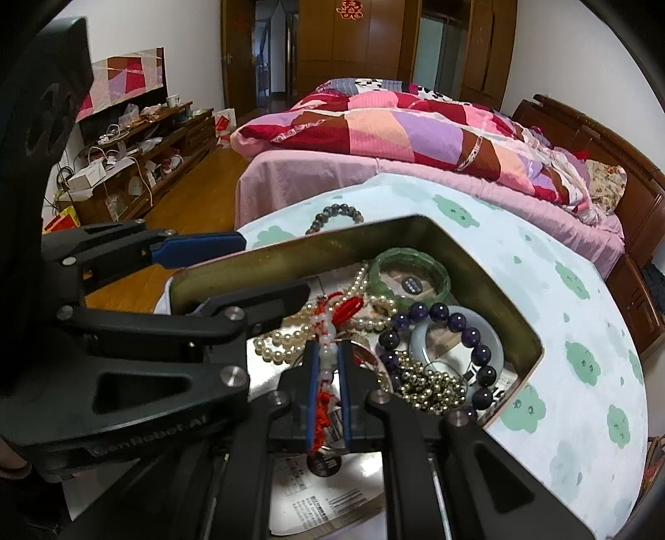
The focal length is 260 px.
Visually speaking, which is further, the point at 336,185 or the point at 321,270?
the point at 336,185

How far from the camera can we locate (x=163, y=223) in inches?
48.65

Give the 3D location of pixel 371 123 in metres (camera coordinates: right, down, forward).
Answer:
(0.153, -0.518, 0.697)

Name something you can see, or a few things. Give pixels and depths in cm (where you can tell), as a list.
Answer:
- purple bead bracelet (440, 315)
- grey-brown bead bracelet (340, 210)
- red-and-white charm string (326, 354)
- green bangle (411, 275)
- metal tin (415, 233): 20.3 cm
- cluttered low shelf (136, 158): 104.0 cm

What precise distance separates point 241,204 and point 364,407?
847 mm

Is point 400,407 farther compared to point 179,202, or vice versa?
point 179,202

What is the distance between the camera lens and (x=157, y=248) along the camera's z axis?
0.11 m

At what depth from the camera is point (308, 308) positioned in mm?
167

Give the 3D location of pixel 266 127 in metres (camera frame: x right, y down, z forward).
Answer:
(-0.191, -0.517, 0.715)

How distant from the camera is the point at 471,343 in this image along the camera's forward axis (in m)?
0.14

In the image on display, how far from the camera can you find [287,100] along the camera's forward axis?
3403 millimetres

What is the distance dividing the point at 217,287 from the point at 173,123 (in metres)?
1.99

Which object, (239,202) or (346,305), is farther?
(239,202)

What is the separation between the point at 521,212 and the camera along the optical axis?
69.9 centimetres

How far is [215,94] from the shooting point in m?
2.17

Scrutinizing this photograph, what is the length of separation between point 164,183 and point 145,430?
1.82m

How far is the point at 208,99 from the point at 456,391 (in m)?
3.21

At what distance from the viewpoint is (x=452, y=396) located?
0.12m
